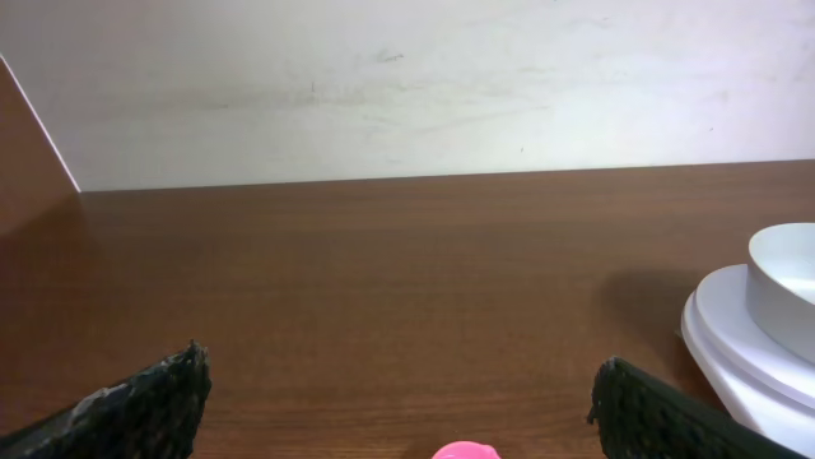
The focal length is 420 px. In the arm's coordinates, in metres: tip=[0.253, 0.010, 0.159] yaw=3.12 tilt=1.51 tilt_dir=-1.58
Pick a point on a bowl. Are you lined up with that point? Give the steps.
Bowl: pixel (782, 244)
Spot straight below the gripper: below the image
Error right in the image: about 0.262 m
Error up in the image: about 0.186 m
Image right, in the arm's axes = (cos(yaw), sin(yaw)) = (cos(3.12), sin(3.12)) = (-1.000, 0.022)
Image up, in the arm's axes = (-sin(yaw), cos(yaw)) = (-0.022, -1.000)
Move = error right * image right + error up * image up = 0.262 * (-1.000, 0.022) + 0.186 * (-0.022, -1.000) = (-0.266, -0.180) m
New position = tip + move = (0.253, 0.010) + (-0.266, -0.180) = (-0.013, -0.170) m
Length of the move = sqrt((-0.266)^2 + (-0.180)^2) = 0.321 m
Lined up (within 0.02 m)? 0.321 >= 0.02, so no
